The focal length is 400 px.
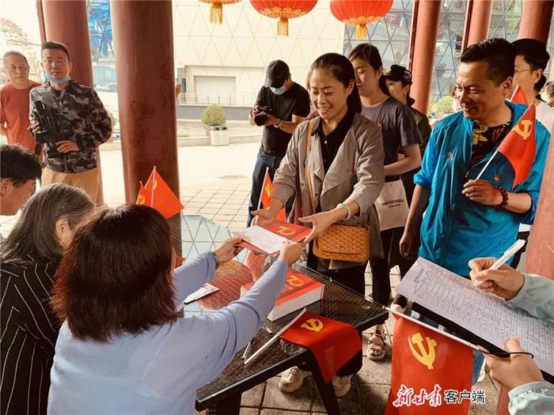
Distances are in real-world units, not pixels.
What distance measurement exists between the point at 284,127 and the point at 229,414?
97.8 inches

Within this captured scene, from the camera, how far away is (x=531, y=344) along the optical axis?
1.01 metres

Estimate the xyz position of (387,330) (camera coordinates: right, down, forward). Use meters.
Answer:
(0.71, 0.79, 2.59)

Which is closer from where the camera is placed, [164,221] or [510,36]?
[164,221]

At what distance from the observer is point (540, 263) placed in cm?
134

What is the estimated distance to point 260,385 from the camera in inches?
81.4

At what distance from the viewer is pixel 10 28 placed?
9359 millimetres

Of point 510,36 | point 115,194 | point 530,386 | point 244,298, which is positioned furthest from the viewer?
point 510,36

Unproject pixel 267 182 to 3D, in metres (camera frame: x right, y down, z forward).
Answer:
(-0.05, -0.13, 2.14)

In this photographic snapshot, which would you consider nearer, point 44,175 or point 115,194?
point 44,175

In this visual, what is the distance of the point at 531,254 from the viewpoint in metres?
1.41

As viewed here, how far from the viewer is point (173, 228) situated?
239 centimetres

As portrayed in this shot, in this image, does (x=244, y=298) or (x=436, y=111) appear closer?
(x=244, y=298)

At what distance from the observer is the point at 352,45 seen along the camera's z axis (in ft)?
65.6

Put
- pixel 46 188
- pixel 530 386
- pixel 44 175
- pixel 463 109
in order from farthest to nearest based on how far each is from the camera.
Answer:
pixel 44 175 → pixel 463 109 → pixel 46 188 → pixel 530 386

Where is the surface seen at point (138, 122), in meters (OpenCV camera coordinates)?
(-1.05, -0.64, 3.06)

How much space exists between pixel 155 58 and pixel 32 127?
3.76 ft

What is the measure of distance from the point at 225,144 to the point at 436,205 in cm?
1141

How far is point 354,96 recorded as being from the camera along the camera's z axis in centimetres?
182

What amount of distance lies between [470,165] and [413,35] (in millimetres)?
7088

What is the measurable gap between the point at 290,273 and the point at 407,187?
191cm

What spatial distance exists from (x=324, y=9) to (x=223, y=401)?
799 inches

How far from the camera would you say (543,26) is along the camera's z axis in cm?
516
